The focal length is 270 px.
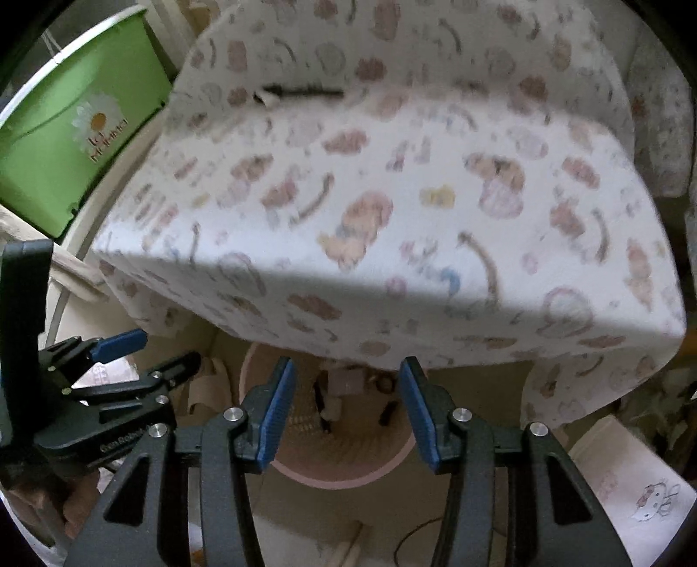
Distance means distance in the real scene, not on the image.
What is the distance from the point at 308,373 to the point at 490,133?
46.8cm

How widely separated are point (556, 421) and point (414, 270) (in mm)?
254

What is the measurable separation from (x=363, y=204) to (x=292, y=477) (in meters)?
0.31

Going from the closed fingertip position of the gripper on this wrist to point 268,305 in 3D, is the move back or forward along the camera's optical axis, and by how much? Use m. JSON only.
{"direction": "forward", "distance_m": 0.042}

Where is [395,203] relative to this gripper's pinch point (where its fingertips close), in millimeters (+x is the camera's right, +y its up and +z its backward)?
(23, 84, -3)

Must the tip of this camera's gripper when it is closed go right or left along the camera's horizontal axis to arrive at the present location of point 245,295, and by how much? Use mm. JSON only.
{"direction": "left", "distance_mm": 68}

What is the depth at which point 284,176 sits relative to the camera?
0.531 feet

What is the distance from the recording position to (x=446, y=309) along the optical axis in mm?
111

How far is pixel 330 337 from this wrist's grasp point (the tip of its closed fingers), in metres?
0.07

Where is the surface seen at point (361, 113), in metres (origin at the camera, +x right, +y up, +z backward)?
(0.011, 0.145, -0.180)

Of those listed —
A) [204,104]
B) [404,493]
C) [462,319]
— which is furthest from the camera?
[404,493]

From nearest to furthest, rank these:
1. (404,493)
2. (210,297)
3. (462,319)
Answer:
(462,319) < (210,297) < (404,493)

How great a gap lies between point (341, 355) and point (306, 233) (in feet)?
0.49

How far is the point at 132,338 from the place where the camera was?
0.17 metres

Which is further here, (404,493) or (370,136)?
(404,493)

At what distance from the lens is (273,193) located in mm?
156

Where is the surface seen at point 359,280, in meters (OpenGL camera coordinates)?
(0.005, 0.006, -0.118)

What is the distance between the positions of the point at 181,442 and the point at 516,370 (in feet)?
1.82

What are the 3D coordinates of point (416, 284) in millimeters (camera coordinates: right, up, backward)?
(29, 4, -111)

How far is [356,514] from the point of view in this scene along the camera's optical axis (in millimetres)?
399

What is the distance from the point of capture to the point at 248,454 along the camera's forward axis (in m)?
0.06

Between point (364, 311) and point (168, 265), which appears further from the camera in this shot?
point (168, 265)

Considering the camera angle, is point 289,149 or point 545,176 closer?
point 545,176

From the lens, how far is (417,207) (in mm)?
127

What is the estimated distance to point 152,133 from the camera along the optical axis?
1.045ft

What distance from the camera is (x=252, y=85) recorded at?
0.23 metres

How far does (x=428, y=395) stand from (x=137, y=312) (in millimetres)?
446
